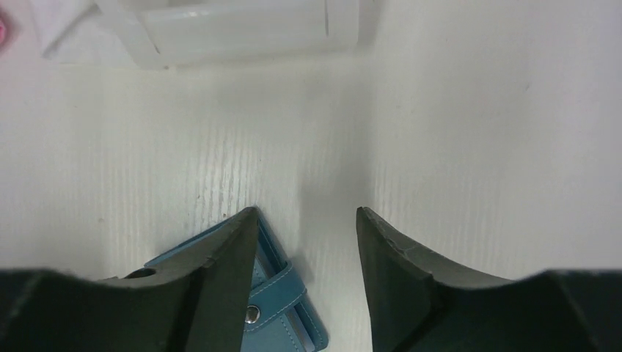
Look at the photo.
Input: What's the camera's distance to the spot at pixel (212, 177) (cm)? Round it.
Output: Roughly 20 cm
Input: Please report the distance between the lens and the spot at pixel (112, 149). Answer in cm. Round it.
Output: Roughly 21 cm
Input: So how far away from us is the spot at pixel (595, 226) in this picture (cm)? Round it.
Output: Roughly 19 cm
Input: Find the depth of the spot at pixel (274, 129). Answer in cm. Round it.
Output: Roughly 20 cm
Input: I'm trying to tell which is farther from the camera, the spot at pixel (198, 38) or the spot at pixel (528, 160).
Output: The spot at pixel (528, 160)
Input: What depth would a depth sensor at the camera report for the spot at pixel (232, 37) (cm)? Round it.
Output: Roughly 16 cm
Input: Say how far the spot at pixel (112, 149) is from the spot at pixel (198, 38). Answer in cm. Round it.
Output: Roughly 10 cm
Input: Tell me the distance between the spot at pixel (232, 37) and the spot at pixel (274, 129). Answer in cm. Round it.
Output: Roughly 6 cm
